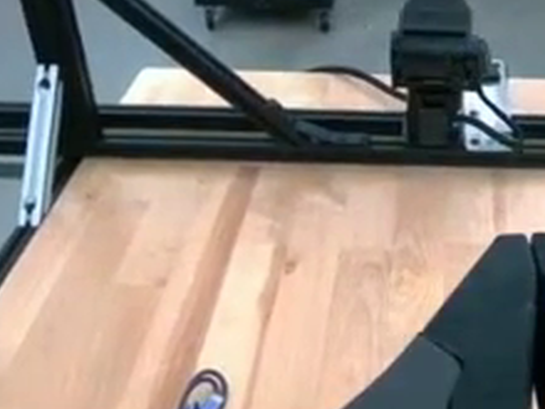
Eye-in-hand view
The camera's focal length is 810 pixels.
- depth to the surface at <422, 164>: 80 cm
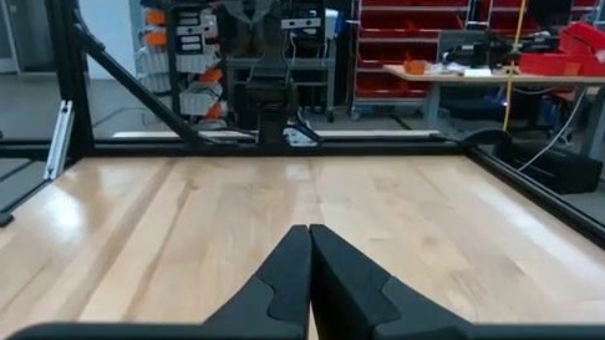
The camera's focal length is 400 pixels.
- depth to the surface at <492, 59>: 265 cm
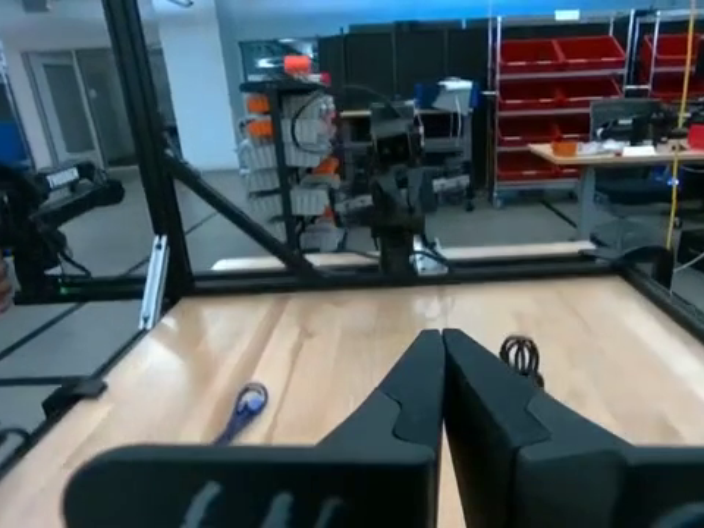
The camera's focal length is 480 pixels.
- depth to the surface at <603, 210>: 304 cm
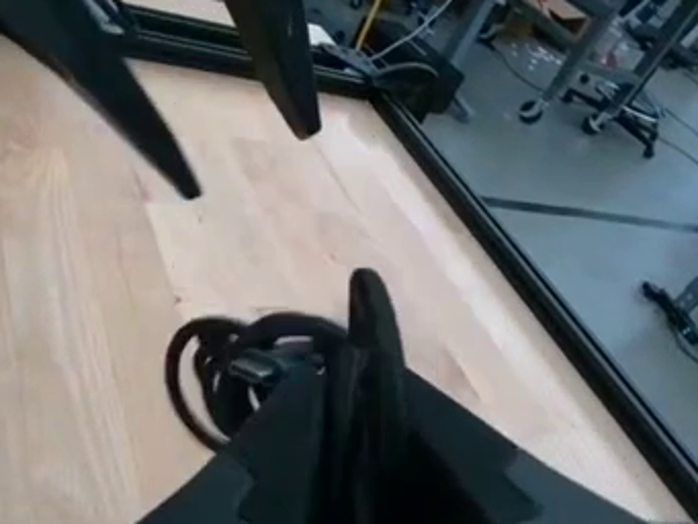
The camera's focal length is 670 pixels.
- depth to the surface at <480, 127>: 324 cm
